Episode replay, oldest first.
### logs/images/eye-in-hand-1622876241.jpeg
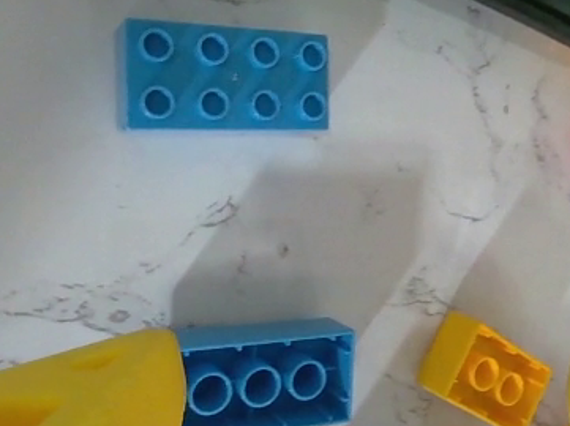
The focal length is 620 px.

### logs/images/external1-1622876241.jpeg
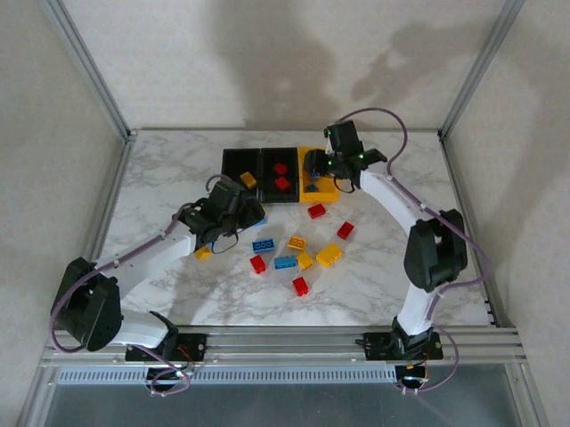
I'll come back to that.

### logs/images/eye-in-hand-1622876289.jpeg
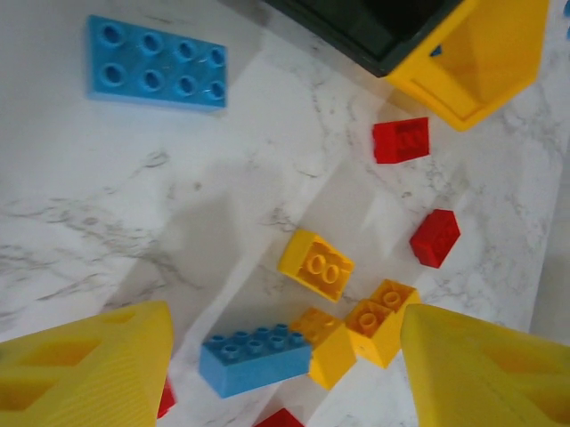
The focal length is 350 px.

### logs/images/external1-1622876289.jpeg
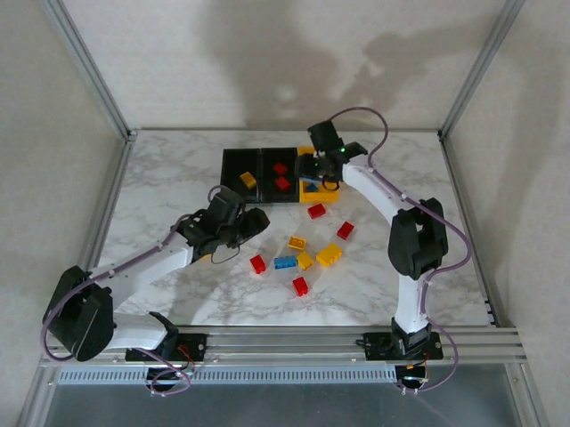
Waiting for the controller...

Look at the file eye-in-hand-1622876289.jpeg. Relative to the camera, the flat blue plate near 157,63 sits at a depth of 0.158 meters.
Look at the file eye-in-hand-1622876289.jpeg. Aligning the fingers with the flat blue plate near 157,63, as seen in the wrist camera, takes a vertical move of 0.054 meters up.
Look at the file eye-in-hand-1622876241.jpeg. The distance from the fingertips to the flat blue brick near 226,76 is 0.118 meters.
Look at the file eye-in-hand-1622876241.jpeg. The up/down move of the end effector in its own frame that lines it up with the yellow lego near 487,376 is 0.118 meters down.
